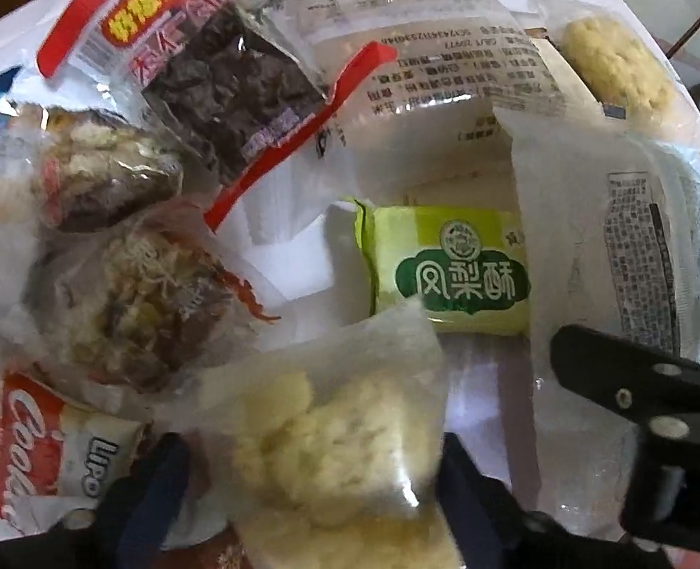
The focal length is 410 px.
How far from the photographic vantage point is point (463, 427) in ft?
0.423

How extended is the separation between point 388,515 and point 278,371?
48 mm

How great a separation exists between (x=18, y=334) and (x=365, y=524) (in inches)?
5.18

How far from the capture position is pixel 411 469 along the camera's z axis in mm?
93

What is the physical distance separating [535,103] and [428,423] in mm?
106

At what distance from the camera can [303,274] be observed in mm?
134

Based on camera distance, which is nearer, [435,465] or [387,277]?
[435,465]

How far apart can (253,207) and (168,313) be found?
51mm

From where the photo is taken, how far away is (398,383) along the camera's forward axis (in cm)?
9.8

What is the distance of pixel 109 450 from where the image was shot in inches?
3.91

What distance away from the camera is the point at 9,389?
0.099 m

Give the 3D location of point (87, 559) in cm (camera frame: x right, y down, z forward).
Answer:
(-4.9, 5.1, 5.1)

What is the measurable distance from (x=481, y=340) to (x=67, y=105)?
0.164m

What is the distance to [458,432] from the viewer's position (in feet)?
0.421

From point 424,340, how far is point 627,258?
6.8 centimetres

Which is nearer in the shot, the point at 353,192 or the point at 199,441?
the point at 199,441

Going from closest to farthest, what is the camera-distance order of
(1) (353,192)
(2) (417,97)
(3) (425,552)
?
(3) (425,552), (2) (417,97), (1) (353,192)

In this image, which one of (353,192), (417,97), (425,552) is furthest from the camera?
(353,192)

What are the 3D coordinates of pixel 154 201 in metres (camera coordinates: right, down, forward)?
(-0.061, -0.028, 0.117)

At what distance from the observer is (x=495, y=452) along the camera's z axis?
5.04 inches

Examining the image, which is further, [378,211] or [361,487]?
[378,211]

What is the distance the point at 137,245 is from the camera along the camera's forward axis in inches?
4.21

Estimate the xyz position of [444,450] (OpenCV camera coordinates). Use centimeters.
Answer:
(2.5, 4.2, 9.7)
